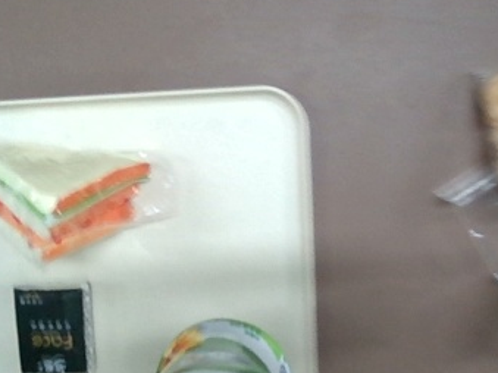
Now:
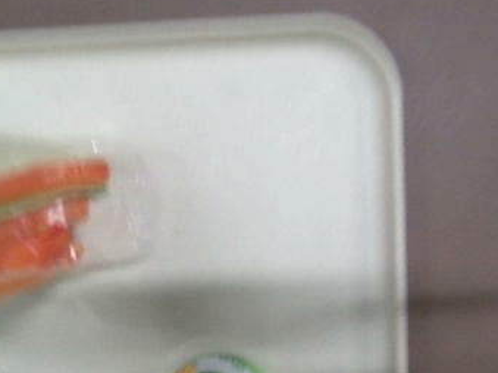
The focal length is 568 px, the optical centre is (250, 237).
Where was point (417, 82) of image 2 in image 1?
[319, 117]
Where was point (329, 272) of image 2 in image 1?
[272, 222]
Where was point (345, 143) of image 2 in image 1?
[280, 151]
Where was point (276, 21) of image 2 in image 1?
[241, 84]
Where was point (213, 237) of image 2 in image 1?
[208, 204]
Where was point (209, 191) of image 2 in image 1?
[205, 179]
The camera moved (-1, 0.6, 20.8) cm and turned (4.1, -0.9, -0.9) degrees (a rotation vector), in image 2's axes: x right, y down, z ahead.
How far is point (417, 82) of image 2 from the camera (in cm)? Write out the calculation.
Same point in image 1: (319, 117)
Lens distortion: small
Corrected for the turn = (319, 117) rotated by (-4.1, 0.9, 0.9) degrees = (329, 160)
Shift in x = 329 − 417 = -88 px
Pixels from centre = 329 − 250 = 79 px
Depth = (focal length × move right − pixels from centre × move ahead) ÷ shift = (568 × (-1) − 79 × 20.8) ÷ (-88) = (-568 − 1643.2) ÷ (-88) = -2211.2 ÷ (-88) = 25.1 cm
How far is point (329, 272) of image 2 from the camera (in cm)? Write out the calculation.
Same point in image 1: (272, 222)
Lens distortion: small
Corrected for the turn = (272, 222) rotated by (-4.1, 0.9, 0.9) degrees = (281, 263)
Shift in x = 281 − 329 = -48 px
Pixels from centre = 281 − 250 = 31 px
Depth = (focal length × move right − pixels from centre × move ahead) ÷ shift = (568 × (-1) − 31 × 20.8) ÷ (-48) = (-568 − 644.8) ÷ (-48) = -1212.8 ÷ (-48) = 25.3 cm
